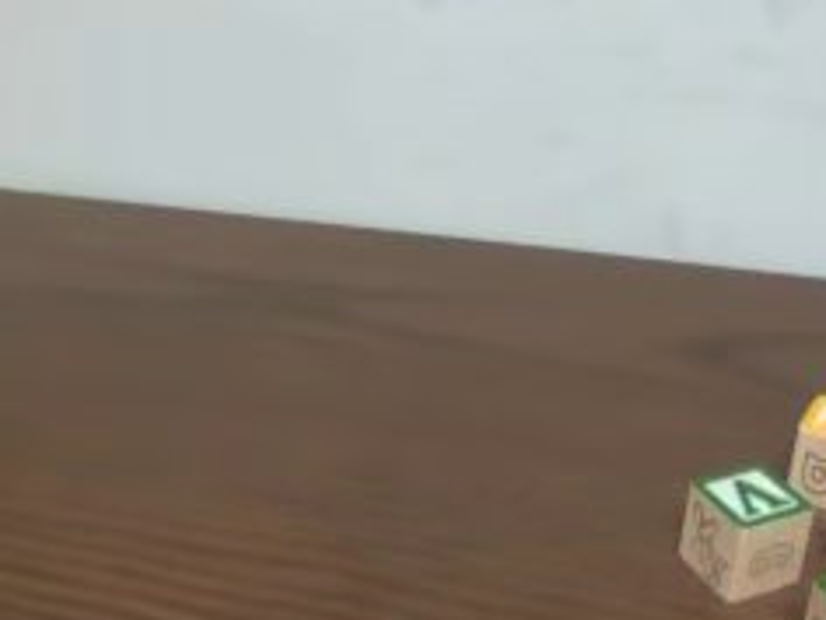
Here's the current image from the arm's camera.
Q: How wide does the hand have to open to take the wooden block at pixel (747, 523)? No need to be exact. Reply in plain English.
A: Just about 38 millimetres.
